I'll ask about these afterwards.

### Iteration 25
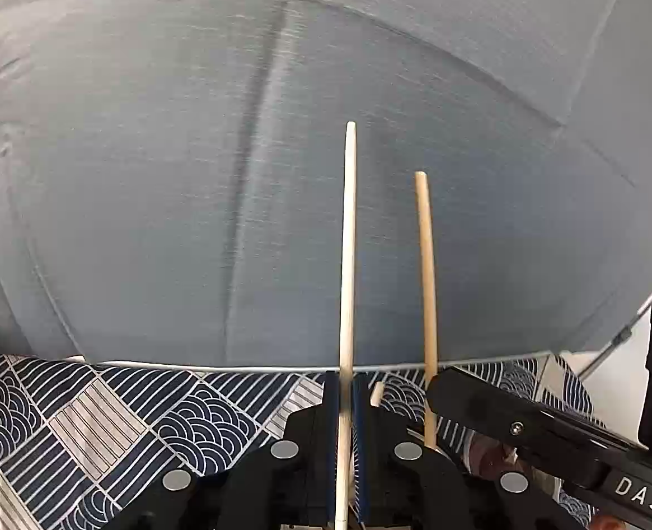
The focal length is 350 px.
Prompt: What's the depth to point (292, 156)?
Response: 18.6 centimeters, roughly.

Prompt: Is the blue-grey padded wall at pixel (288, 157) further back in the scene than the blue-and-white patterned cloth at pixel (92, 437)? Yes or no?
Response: No.

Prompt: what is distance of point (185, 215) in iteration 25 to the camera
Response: 19.5 centimeters, roughly.

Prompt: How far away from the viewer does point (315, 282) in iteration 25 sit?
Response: Roughly 25.9 centimeters.


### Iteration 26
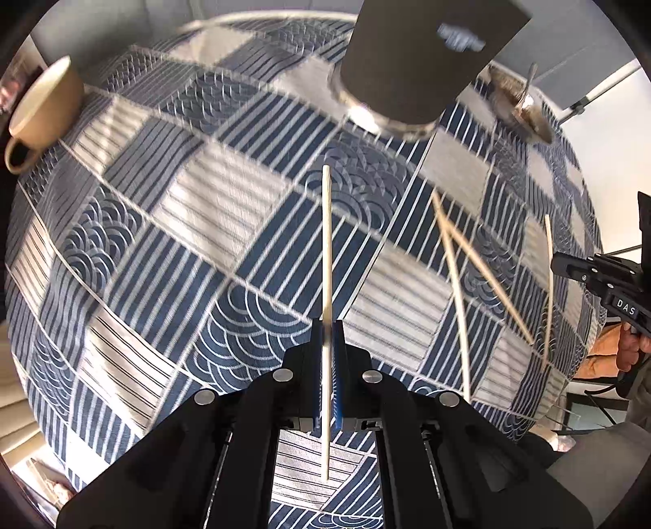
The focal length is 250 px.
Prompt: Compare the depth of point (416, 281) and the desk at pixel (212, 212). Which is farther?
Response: point (416, 281)

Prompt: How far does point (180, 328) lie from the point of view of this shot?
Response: It's about 14.5 centimeters away.

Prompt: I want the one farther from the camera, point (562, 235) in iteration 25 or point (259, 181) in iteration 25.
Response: The farther one is point (562, 235) in iteration 25.

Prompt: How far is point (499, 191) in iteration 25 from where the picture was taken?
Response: I'd say 23.1 centimeters.

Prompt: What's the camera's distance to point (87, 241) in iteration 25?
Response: About 18.8 centimeters from the camera.

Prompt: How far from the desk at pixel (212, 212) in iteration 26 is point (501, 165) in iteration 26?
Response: About 32.4 centimeters.

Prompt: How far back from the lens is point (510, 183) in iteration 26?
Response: Approximately 23.7 centimeters.

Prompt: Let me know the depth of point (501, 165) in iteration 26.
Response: Somewhere near 23.9 centimeters.

